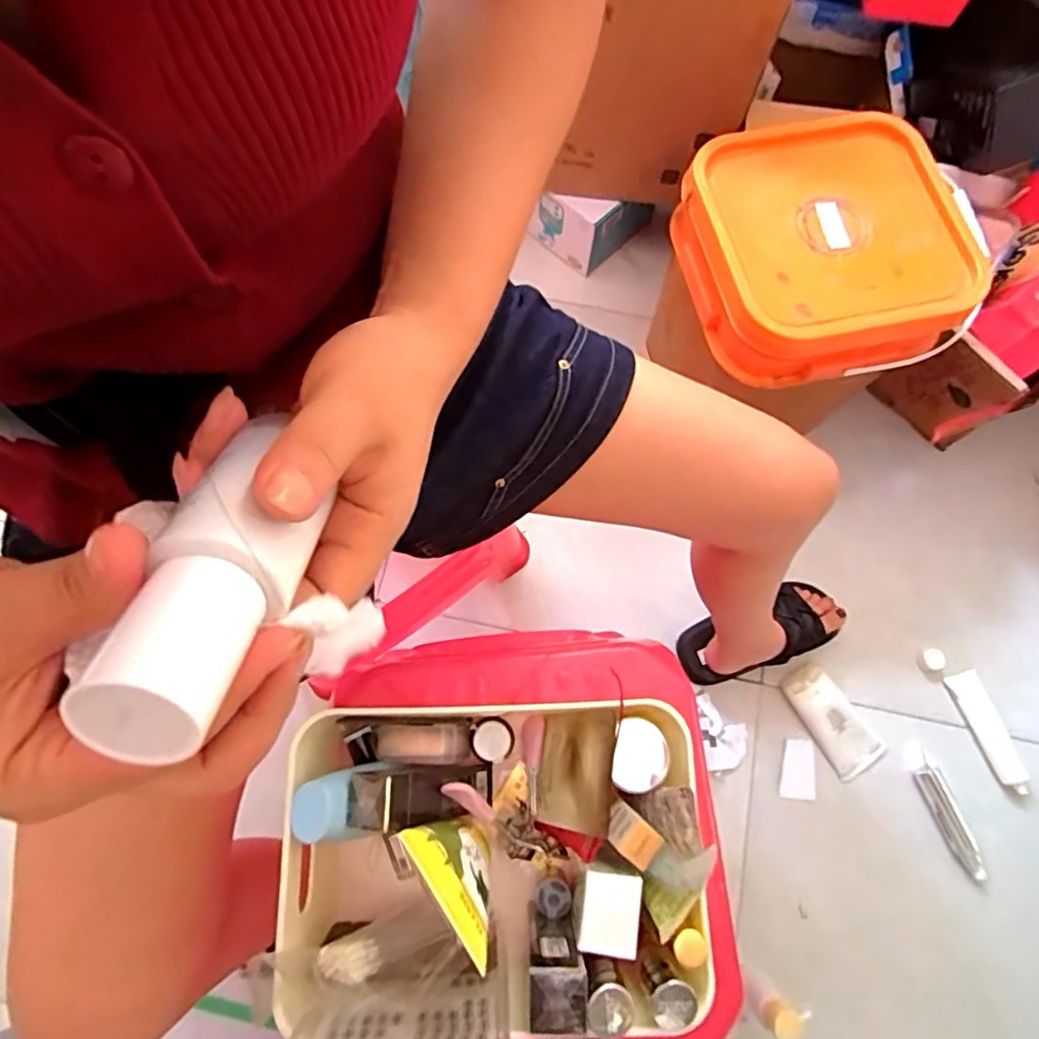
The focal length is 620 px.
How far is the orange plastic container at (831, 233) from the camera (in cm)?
76.9
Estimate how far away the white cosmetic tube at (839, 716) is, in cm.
89.9
